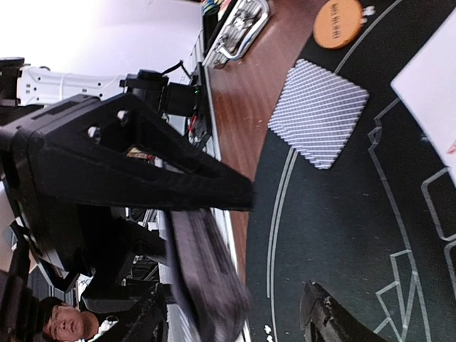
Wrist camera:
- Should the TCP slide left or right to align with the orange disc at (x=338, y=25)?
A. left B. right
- B. right
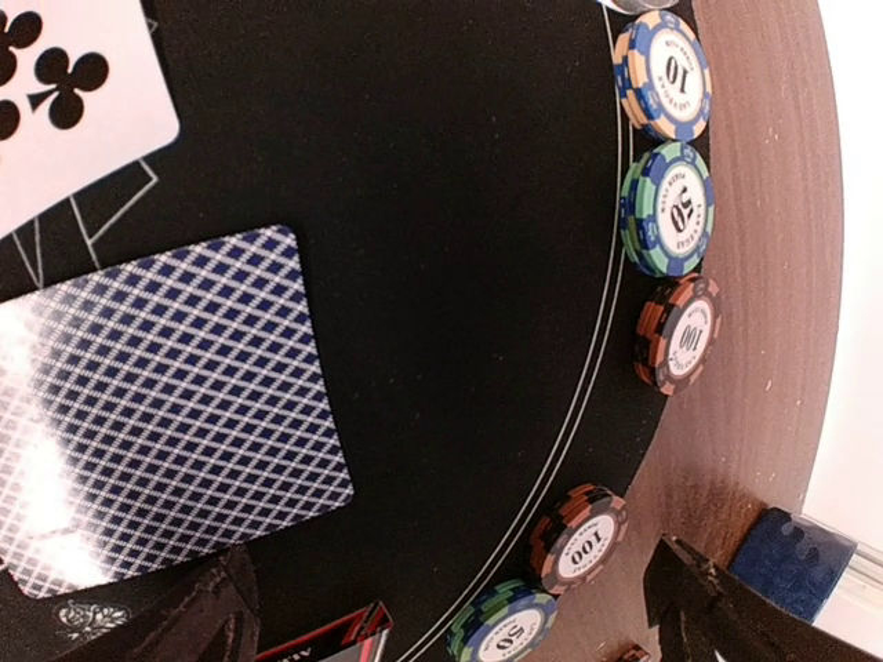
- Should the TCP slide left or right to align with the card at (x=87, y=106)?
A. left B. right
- A. left
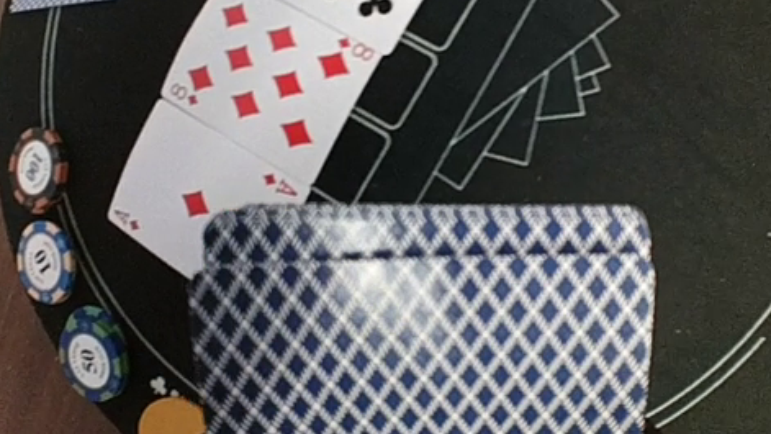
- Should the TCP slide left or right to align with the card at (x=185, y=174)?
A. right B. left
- B. left
